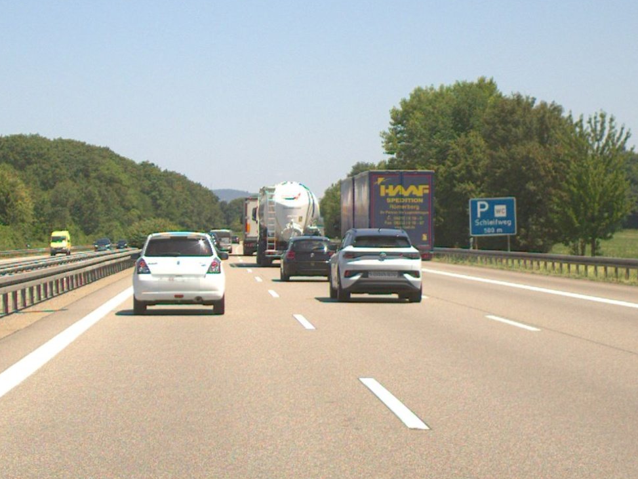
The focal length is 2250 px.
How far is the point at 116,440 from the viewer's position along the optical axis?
53.4ft

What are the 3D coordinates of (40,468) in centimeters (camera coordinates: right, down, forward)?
(-180, 147, 1441)

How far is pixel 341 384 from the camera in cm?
2230

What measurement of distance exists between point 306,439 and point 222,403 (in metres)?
3.48

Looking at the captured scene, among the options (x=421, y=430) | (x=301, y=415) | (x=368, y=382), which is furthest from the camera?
(x=368, y=382)

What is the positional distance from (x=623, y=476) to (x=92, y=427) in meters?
4.81

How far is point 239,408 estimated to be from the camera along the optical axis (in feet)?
63.5

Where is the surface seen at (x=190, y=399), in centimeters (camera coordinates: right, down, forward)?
(-116, 143, 2021)

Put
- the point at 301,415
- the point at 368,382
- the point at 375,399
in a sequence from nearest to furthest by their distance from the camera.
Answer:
the point at 301,415 → the point at 375,399 → the point at 368,382

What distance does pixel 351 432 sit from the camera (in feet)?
56.2

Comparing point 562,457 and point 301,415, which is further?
point 301,415

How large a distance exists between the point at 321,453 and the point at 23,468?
2214mm

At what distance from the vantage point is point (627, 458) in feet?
50.3

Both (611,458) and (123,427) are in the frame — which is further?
(123,427)

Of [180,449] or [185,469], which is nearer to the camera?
[185,469]

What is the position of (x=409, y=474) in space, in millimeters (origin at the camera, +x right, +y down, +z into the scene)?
(571, 1470, 14208)

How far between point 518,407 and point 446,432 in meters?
2.70

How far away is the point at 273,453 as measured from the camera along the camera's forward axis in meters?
15.5

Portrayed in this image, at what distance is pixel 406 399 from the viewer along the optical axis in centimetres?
2034

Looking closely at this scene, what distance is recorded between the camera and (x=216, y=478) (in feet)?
45.9

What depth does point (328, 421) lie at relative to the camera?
18.1 metres

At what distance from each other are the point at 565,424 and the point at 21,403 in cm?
500

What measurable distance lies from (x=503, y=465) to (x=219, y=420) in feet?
13.1
